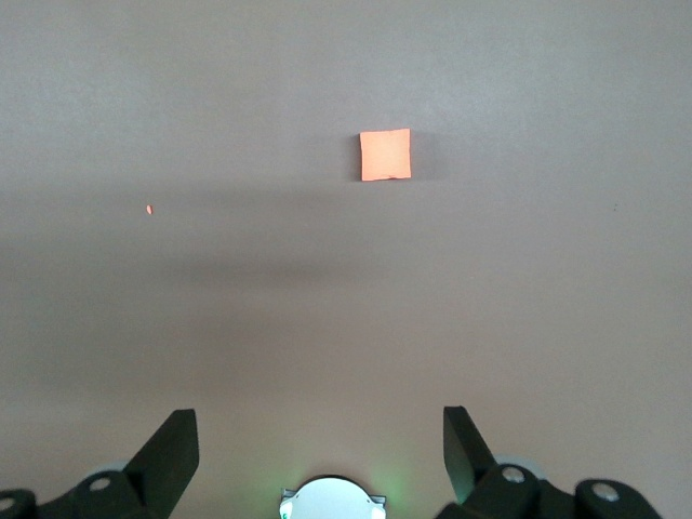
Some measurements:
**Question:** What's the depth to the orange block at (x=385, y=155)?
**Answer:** approx. 52.8 cm

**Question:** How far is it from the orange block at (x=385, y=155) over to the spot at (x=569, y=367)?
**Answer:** approx. 44.1 cm

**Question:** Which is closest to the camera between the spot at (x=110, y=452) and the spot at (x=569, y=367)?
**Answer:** the spot at (x=569, y=367)

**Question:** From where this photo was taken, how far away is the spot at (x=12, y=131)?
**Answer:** approx. 59.7 cm

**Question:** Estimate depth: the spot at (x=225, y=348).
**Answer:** approx. 67.8 cm

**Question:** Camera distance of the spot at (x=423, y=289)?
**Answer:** approx. 62.9 cm

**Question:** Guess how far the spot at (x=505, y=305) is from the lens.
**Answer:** approx. 62.9 cm

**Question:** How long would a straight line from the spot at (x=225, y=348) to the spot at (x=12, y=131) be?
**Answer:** approx. 44.2 cm

